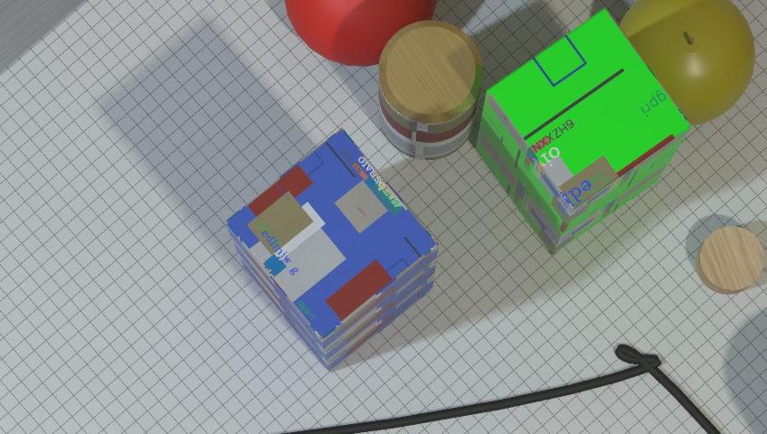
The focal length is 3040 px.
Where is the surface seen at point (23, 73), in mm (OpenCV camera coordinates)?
(-197, -78, 1662)

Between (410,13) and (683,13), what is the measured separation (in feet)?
0.471

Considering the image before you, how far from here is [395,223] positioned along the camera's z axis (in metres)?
1.442

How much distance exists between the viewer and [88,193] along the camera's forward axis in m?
1.653

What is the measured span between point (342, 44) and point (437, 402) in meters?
0.201

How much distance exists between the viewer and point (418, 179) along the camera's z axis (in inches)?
65.12

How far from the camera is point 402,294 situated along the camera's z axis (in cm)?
153.9

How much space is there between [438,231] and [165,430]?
7.19 inches

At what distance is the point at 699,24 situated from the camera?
5.231 feet

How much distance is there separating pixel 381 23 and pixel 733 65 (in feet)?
0.612

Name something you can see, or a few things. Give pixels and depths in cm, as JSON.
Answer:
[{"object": "can", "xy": [429, 89], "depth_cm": 152.5}]

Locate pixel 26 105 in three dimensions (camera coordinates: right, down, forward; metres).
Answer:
(-0.195, -0.061, 1.660)

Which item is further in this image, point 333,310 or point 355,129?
point 355,129

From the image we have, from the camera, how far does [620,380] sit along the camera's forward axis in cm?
163.6

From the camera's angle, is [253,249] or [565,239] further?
[565,239]

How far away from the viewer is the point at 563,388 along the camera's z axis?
1634 mm

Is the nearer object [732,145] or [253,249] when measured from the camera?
[253,249]

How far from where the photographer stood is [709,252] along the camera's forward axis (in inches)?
63.99
